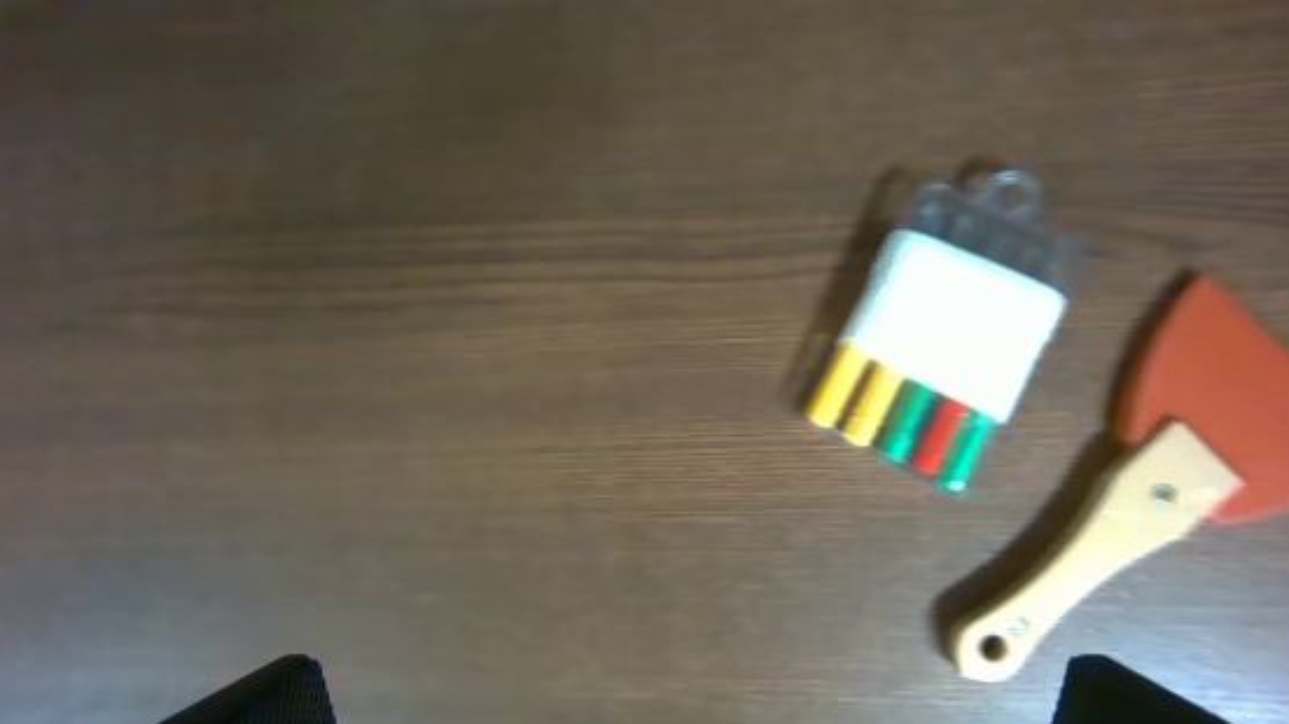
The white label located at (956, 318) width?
7 cm.
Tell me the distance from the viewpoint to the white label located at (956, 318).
30 cm.
